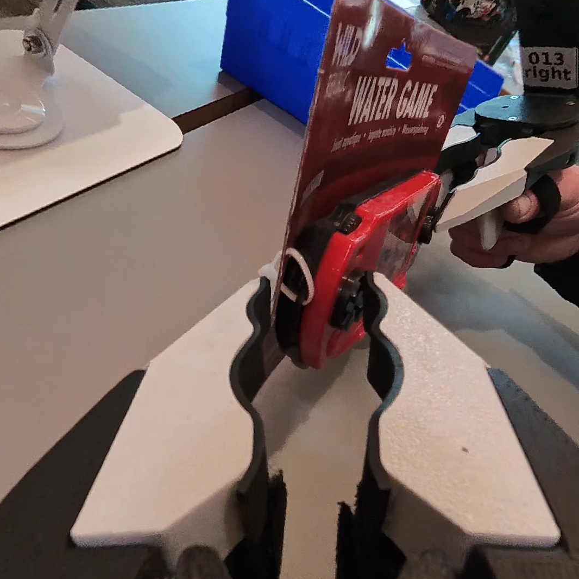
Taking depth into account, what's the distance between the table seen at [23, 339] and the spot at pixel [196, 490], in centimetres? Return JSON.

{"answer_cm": 19.3}

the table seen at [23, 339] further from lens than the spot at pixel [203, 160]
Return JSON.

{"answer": false}

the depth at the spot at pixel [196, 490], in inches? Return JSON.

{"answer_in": 2.6}

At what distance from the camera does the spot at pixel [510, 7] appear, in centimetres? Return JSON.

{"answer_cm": 145.0}

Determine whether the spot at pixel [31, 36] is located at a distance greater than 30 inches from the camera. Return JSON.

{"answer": false}

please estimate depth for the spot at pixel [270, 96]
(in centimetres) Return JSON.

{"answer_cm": 49.0}

